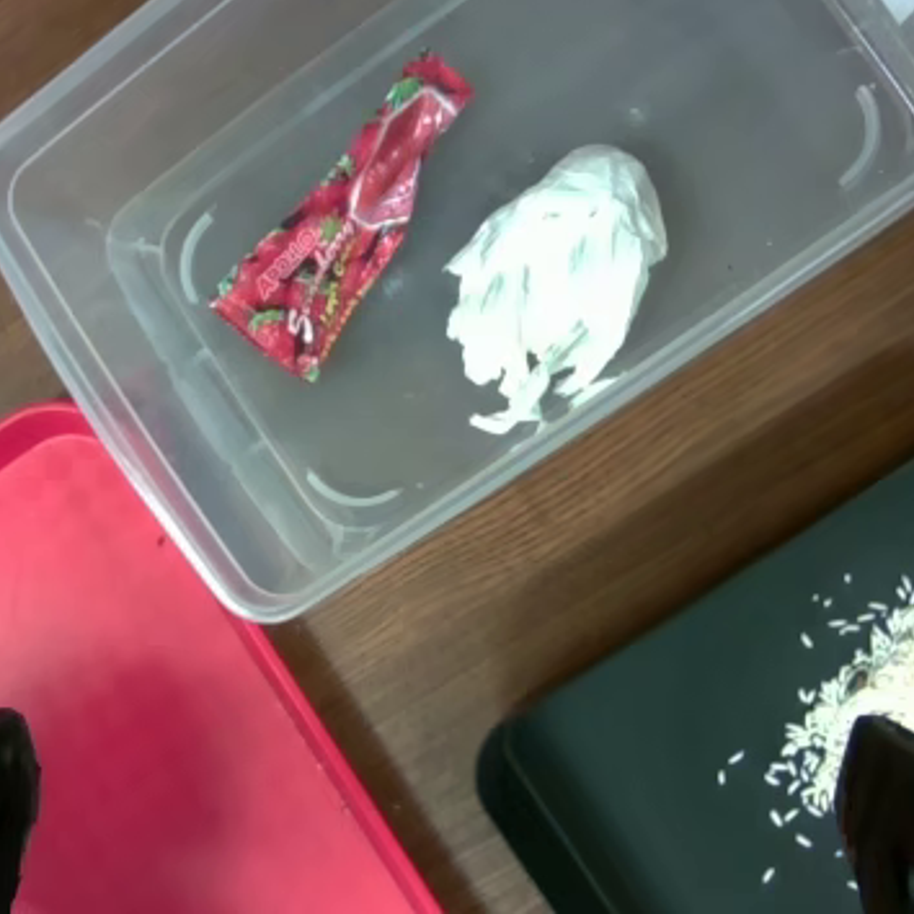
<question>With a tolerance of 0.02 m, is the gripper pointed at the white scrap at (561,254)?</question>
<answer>No.</answer>
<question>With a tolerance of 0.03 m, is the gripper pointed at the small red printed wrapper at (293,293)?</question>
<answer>No.</answer>
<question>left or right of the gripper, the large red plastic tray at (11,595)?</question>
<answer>Left.</answer>
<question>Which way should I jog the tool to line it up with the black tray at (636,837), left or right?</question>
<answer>Right.</answer>
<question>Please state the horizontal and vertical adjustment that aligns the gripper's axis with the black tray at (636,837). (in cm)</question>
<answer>8.0 cm right and 21.5 cm down.</answer>
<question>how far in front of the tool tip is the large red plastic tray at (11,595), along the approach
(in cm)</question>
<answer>23.9 cm.</answer>
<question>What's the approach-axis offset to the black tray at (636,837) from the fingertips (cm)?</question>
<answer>17.2 cm.</answer>
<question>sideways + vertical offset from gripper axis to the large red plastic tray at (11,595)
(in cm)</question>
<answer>19.2 cm left and 14.5 cm down.</answer>
